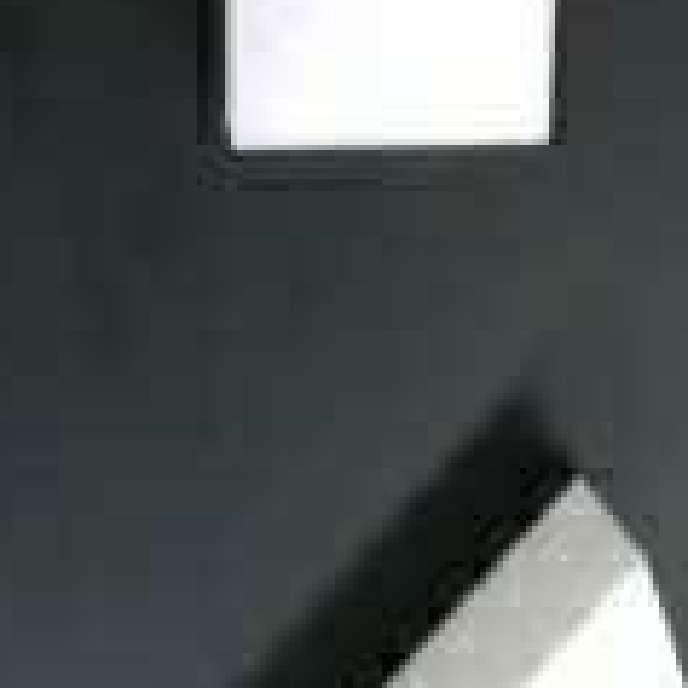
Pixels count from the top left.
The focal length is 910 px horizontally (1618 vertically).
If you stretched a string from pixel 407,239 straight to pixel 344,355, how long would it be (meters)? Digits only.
0.020
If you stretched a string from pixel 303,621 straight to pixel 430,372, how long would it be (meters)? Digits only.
0.043
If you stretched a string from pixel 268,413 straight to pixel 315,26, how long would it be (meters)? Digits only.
0.056
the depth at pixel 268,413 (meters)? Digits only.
0.201
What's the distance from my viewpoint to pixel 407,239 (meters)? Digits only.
0.202
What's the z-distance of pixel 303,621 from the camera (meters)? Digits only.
0.209
